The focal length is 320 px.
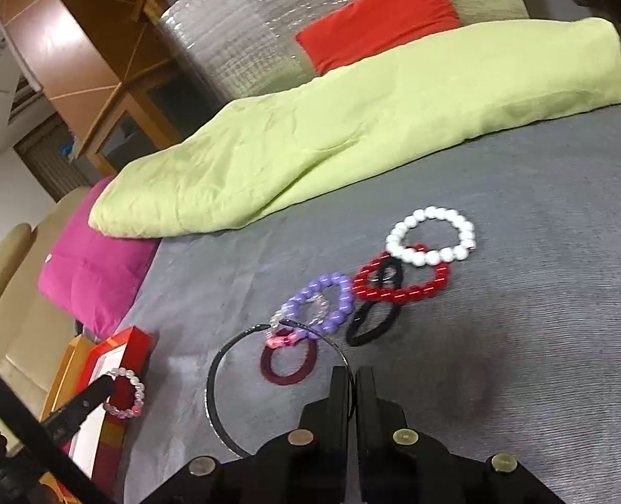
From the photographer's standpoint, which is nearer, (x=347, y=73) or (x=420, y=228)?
(x=420, y=228)

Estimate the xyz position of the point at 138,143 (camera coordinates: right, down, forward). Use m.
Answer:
(-0.597, -0.386, 0.938)

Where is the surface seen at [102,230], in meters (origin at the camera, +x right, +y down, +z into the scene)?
(-0.424, -0.057, 0.543)

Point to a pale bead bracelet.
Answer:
(126,392)

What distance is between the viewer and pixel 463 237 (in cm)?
19.8

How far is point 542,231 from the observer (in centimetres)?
16.9

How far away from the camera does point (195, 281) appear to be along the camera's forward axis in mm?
425

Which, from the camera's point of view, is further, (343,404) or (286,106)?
(286,106)

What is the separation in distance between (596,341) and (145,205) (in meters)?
0.580

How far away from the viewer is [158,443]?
0.787 ft

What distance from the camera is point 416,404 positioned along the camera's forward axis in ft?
0.470

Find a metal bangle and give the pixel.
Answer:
[219, 372]

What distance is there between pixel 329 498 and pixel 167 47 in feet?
4.034

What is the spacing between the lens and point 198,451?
0.205 meters

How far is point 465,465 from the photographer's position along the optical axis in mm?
62

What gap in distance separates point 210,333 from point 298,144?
24.5 cm

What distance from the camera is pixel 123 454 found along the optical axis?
256 millimetres

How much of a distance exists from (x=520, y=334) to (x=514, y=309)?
1.7cm

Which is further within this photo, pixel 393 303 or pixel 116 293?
pixel 116 293
